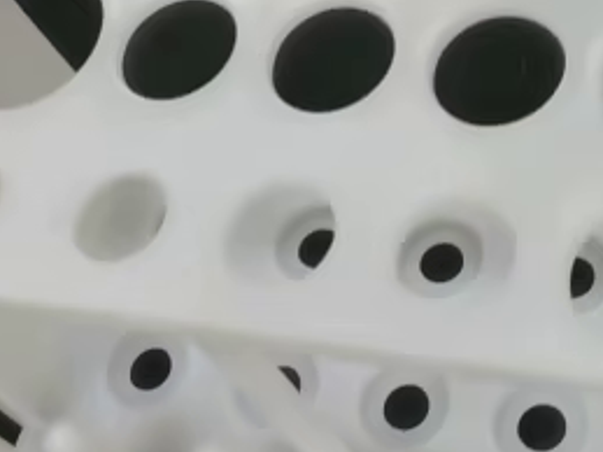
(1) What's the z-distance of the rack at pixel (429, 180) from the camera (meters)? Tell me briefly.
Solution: The rack at pixel (429, 180) lies at roughly 0.217m from the camera.
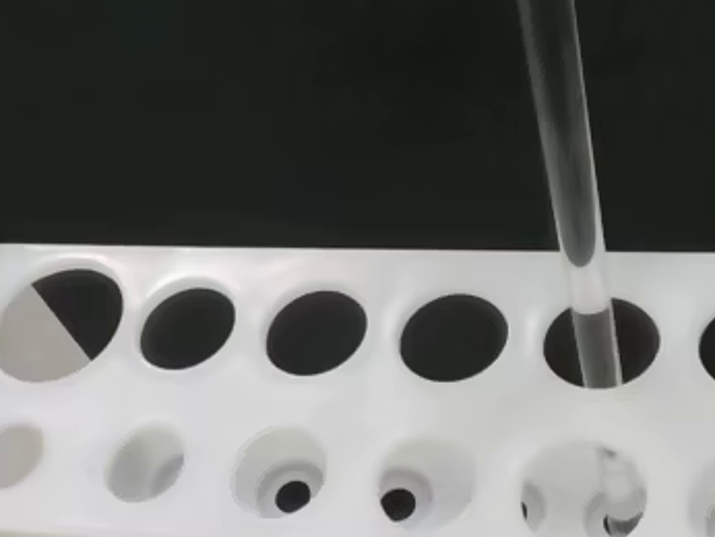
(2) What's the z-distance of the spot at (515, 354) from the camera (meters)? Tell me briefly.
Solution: The spot at (515, 354) lies at roughly 0.239m from the camera.
